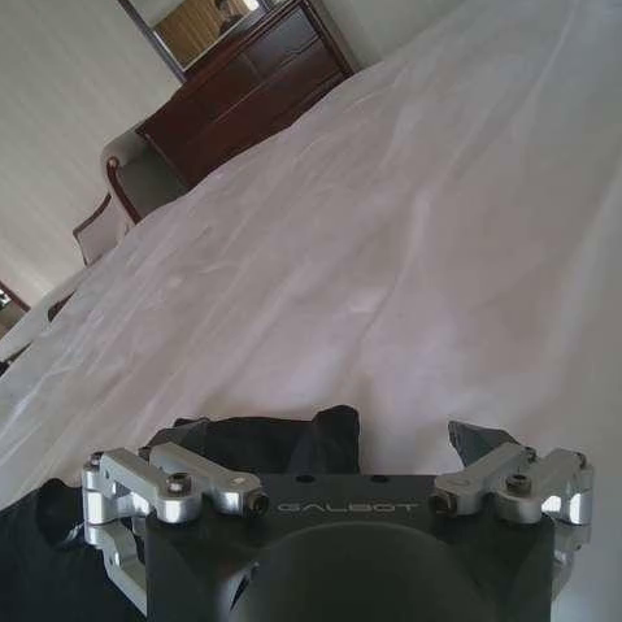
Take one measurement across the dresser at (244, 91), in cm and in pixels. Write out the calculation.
Real size ≈ 116.1 cm
Endpoints: (161, 155), (332, 24)
Apparent size = √((332 - 161)² + (155 - 24)²) = 215 px
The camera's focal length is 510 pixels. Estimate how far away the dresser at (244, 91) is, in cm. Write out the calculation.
Depth = focal length × real size / apparent size = 510 × 116.1 / 215 = 275.4 cm
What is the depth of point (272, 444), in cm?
31.4
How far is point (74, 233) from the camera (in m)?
3.724
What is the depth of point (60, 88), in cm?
320.8
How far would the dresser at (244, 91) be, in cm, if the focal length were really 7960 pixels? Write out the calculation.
Depth = focal length × real size / apparent size = 7960 × 116.1 / 215 = 4298.4 cm
